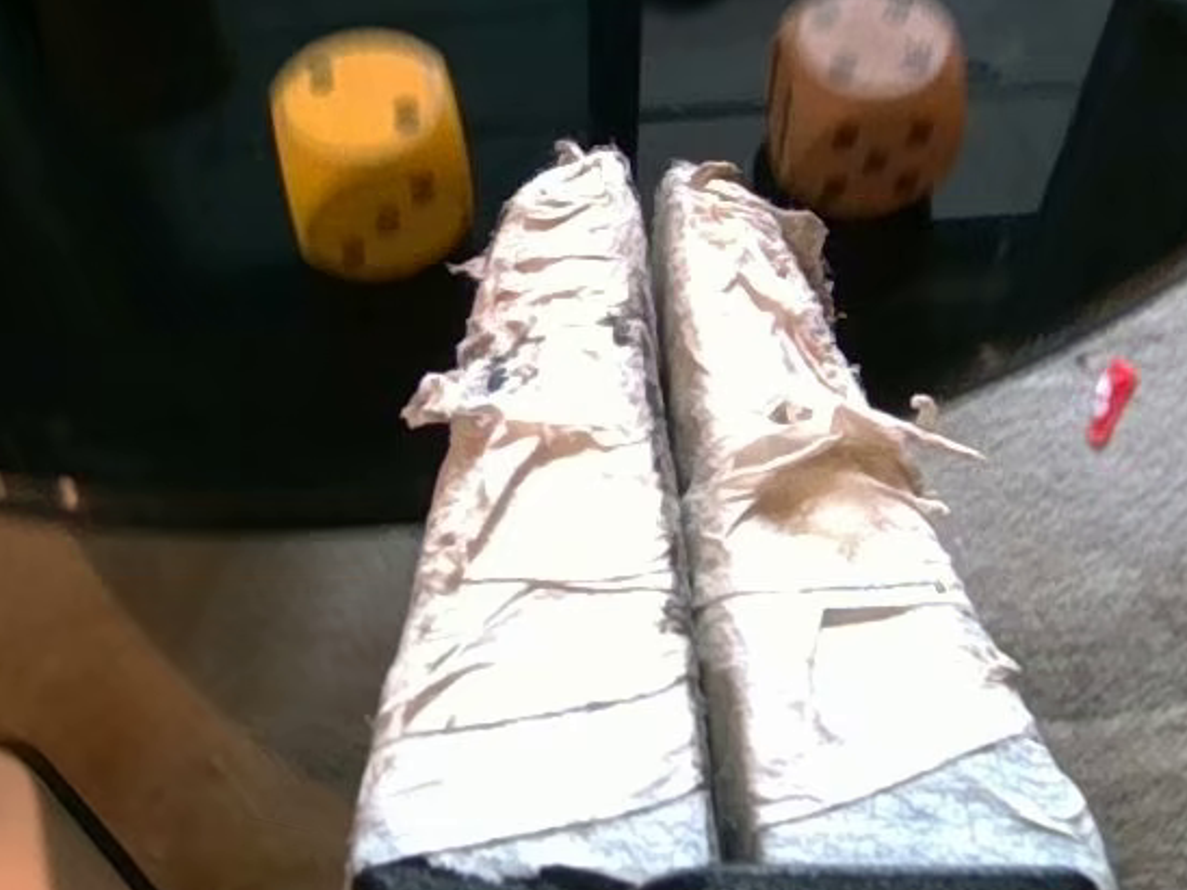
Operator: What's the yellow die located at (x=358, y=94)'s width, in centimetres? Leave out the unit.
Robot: 5.1
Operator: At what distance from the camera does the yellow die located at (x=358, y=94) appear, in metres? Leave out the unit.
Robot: 0.393
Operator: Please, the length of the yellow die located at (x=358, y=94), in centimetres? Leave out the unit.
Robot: 7.3
